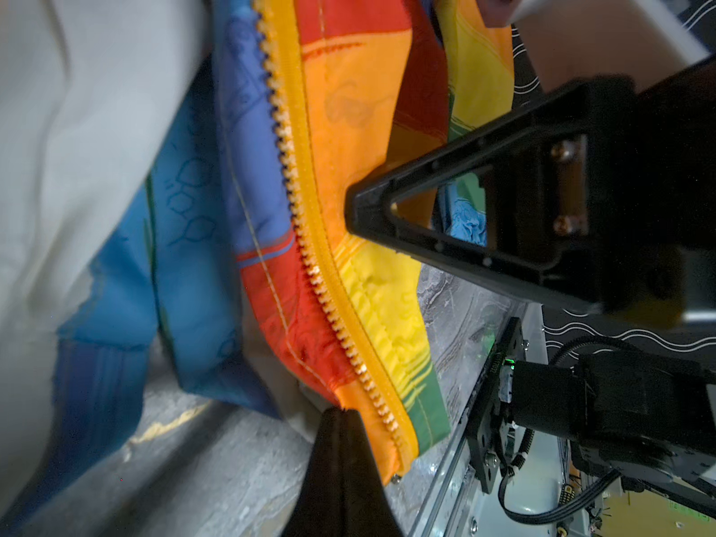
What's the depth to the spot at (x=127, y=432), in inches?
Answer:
2.9
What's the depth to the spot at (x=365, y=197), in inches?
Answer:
3.7
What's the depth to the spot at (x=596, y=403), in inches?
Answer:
10.9
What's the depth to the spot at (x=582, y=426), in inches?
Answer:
11.1
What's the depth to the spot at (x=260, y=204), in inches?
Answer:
2.9
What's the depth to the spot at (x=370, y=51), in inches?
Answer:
3.3
